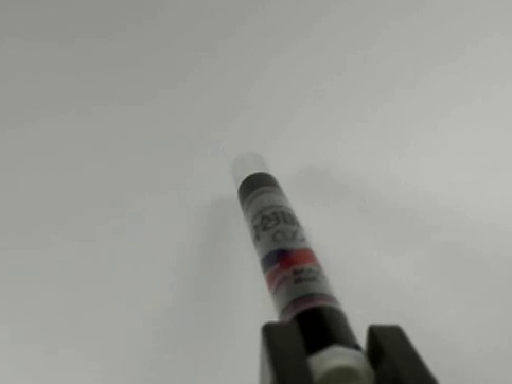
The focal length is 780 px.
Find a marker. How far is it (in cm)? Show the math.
Pixel: (295, 277)
Endpoints: (271, 294), (322, 269)
Apparent span = √((322 - 271)² + (294 - 269)²) = 57 px
Real span ≈ 1.5 cm
Distance from the camera = focal length · real span / apparent span = 780 · 1.5 / 57 = 20.5 cm
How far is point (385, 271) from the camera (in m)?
0.287
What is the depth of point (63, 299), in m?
0.326
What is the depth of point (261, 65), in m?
0.317
